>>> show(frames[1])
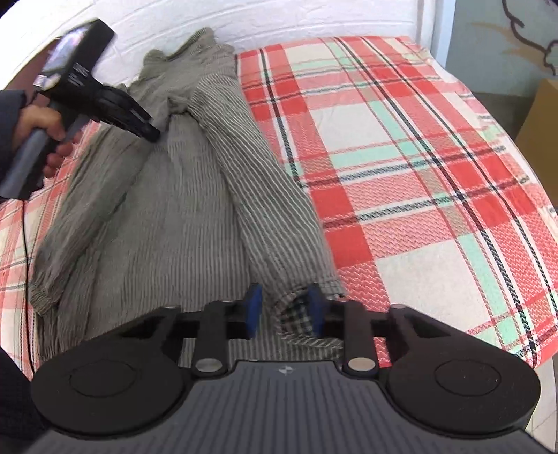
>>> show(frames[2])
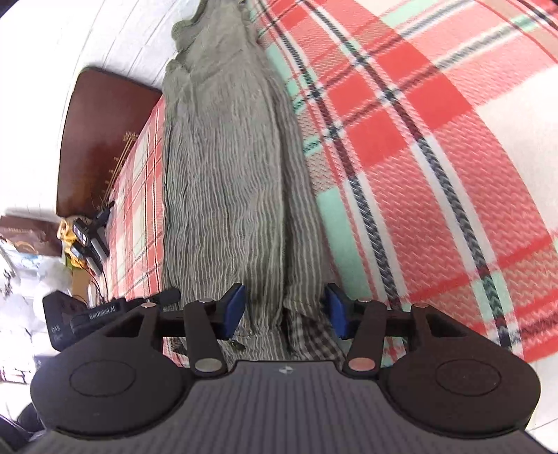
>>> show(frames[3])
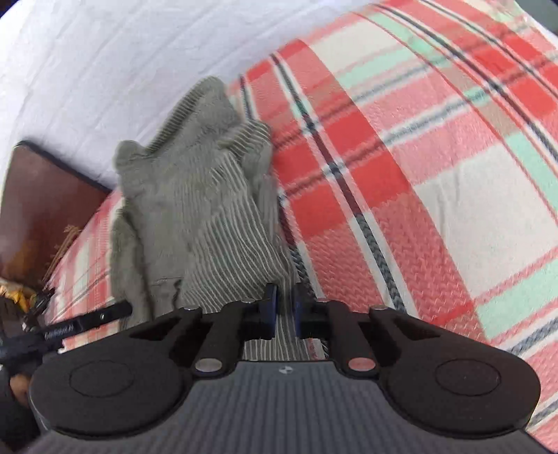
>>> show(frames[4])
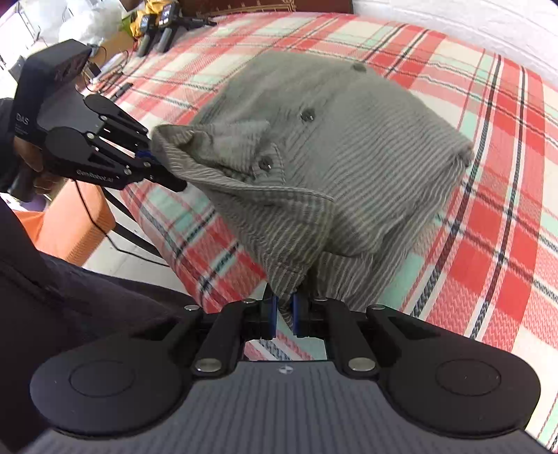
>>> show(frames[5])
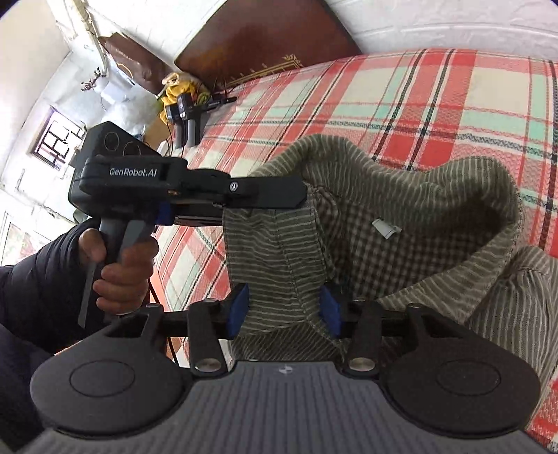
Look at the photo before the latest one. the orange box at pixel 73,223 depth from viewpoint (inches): 23.8
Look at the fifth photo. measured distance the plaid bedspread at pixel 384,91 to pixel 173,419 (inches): 14.9
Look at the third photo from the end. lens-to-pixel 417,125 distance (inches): 6.2
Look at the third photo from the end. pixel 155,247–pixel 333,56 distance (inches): 10.6
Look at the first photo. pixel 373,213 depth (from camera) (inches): 9.1
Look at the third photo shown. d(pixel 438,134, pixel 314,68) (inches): 5.9
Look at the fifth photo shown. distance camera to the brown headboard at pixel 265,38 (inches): 19.4
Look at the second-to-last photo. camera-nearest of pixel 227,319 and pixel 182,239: pixel 227,319
